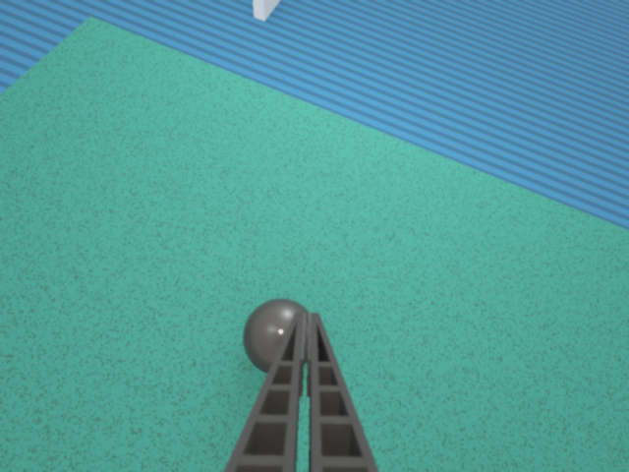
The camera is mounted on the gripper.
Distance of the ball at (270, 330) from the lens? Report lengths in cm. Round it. Roughly 18 cm from the viewpoint.
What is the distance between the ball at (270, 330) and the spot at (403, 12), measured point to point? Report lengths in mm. Approximately 1808 mm.
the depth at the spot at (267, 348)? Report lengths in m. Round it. Somewhere near 0.18 m.
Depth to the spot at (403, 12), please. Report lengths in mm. 1526 mm.
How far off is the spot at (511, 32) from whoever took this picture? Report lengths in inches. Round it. Roughly 61 in from the viewpoint.
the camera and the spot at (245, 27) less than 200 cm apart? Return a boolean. true
